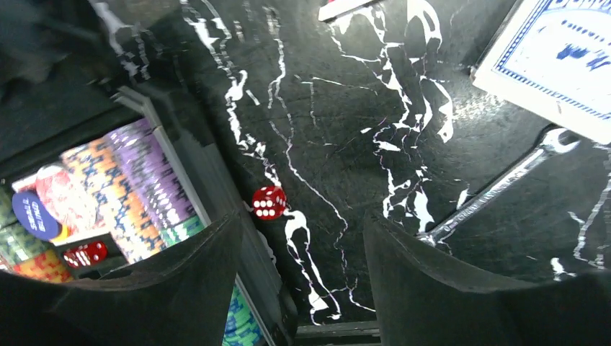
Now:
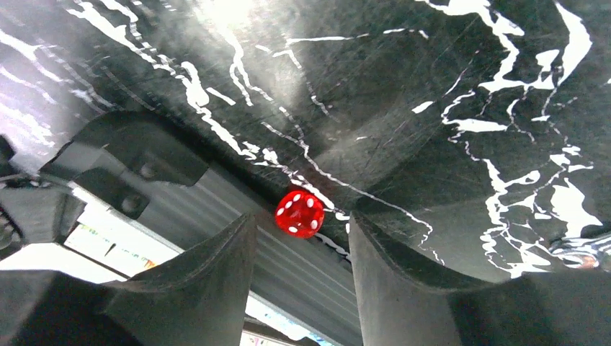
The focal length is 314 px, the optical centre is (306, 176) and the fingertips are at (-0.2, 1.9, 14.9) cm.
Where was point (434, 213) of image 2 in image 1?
[352, 210]
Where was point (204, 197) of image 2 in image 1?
[208, 158]
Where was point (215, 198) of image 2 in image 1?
[213, 162]
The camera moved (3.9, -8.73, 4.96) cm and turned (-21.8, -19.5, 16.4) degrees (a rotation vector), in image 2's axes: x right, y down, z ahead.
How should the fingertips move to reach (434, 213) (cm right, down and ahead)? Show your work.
In image 1: (352, 210)
Lens distortion: small
With the camera's turn undone = (352, 210) rotated by (21.8, 19.5, -16.4) degrees = (467, 51)
Disparity in y = 51 - 213 = -162 px
Pixels from centre = 51 - 176 = -125 px
Depth = (focal length * move down - pixels from centre * move ahead) / disparity = (314 * (-8.73) - (-125) * 4.96) / (-162) = (-2741.22 - (-620)) / (-162) = -2121.22 / (-162) = 13.1 cm
Right of the camera = (x - centre x) * depth / focal length = (434 - 306) * 13.1 / 314 = 5.3 cm
Down from the camera = (y - centre y) * depth / focal length = (213 - 176) * 13.1 / 314 = 1.5 cm
Offset = (right, down, depth) - fingertips = (5.3, 1.5, 13.1) - (-0.2, 1.9, 14.9) = (5.5, -0.4, -1.8) cm
If I closed now, would that point be between the fingertips? no
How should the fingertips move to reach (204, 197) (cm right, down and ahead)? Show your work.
In image 1: (208, 158)
Lens distortion: small
With the camera's turn undone = (208, 158) rotated by (21.8, 19.5, -16.4) degrees = (295, 49)
Disparity in y = 49 - 197 = -148 px
Pixels from centre = 49 - 176 = -127 px
Depth = (focal length * move down - pixels from centre * move ahead) / disparity = (314 * (-8.73) - (-127) * 4.96) / (-148) = (-2741.22 - (-629.92)) / (-148) = -2111.3 / (-148) = 14.3 cm
Right of the camera = (x - centre x) * depth / focal length = (204 - 306) * 14.3 / 314 = -4.6 cm
Down from the camera = (y - centre y) * depth / focal length = (197 - 176) * 14.3 / 314 = 1.0 cm
Offset = (right, down, depth) - fingertips = (-4.6, 1.0, 14.3) - (-0.2, 1.9, 14.9) = (-4.4, -0.9, -0.6) cm
If I closed now, would that point be between the fingertips? maybe
